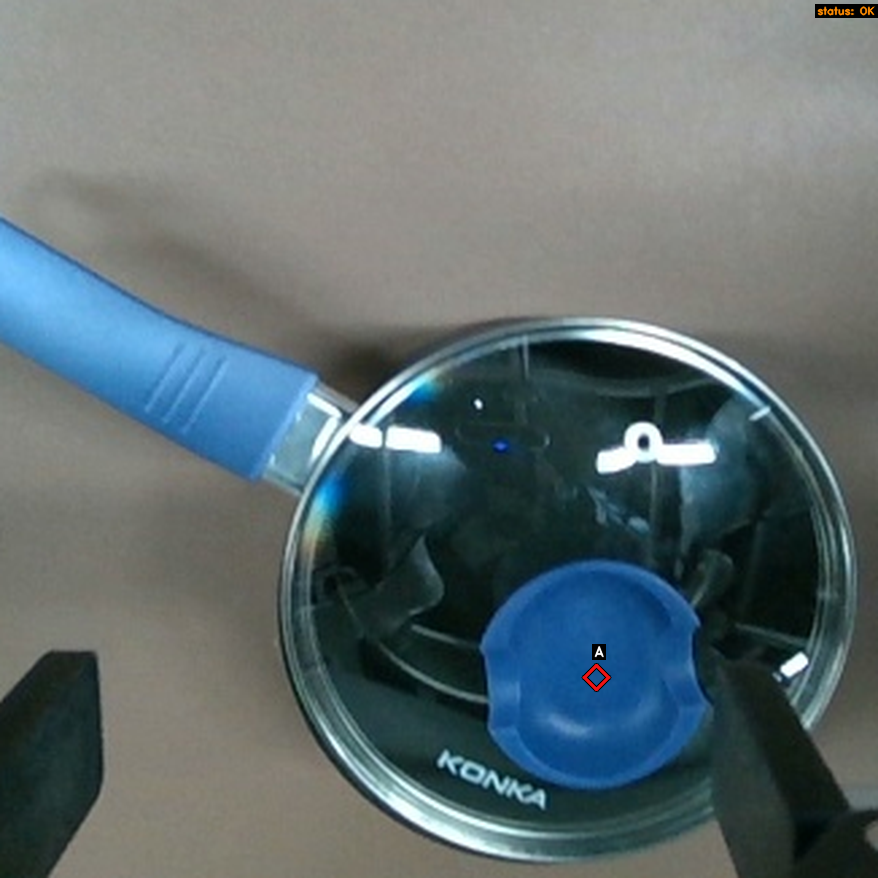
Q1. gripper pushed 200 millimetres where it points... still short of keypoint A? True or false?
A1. false

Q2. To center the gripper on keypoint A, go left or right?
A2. right

